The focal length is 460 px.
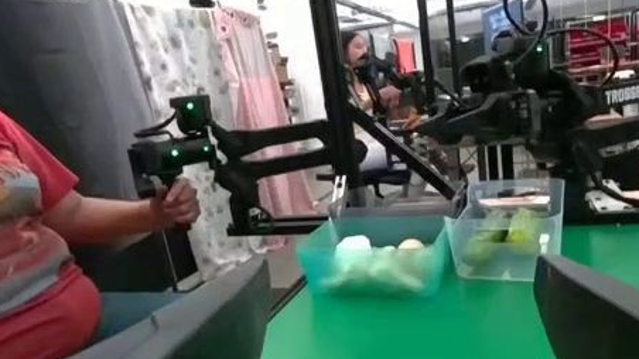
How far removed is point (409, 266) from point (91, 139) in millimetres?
2522

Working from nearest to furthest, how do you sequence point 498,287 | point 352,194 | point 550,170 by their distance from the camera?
point 498,287 < point 550,170 < point 352,194

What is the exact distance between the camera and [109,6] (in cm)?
292.6

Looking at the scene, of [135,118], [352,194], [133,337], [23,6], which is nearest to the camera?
[133,337]

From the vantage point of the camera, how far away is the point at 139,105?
9.709 feet

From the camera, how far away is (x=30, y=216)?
0.807 m

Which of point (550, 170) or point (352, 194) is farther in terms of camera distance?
point (352, 194)

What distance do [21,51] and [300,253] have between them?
2.440 m

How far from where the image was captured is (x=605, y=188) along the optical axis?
27.35 inches

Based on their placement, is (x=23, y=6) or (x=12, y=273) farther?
(x=23, y=6)

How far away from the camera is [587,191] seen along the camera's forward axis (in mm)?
678

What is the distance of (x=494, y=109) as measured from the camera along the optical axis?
572 mm

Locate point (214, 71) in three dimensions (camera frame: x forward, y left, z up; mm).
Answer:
(3607, 792, 819)

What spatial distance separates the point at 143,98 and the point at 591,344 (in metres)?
3.184

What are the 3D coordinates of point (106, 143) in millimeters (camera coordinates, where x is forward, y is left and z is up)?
(2718, 1207, 202)

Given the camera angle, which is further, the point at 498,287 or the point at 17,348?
the point at 17,348

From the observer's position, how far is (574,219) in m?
0.690

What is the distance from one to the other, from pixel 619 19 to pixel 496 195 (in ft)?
14.859

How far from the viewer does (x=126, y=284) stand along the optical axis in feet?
9.305

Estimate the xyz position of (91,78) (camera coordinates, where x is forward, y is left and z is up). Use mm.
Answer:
(2718, 1285, 568)

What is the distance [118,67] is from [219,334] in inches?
122.82

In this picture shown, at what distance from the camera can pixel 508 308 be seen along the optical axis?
1.572ft

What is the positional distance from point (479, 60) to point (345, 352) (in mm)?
436
